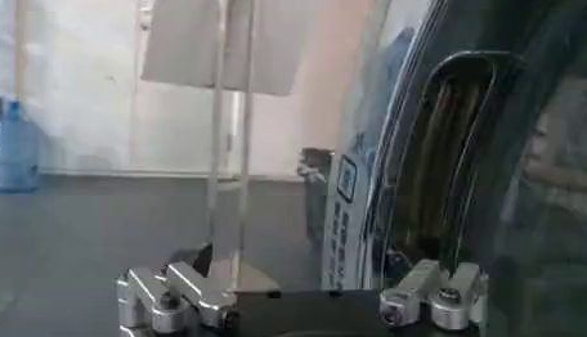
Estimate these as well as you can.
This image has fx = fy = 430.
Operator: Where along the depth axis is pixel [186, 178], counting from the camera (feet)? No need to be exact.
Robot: 10 feet.
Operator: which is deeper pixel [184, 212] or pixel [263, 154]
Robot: Pixel [263, 154].
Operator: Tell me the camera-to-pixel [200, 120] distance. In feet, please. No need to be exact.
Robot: 10 feet.
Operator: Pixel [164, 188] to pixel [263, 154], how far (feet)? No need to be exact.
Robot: 2 feet.
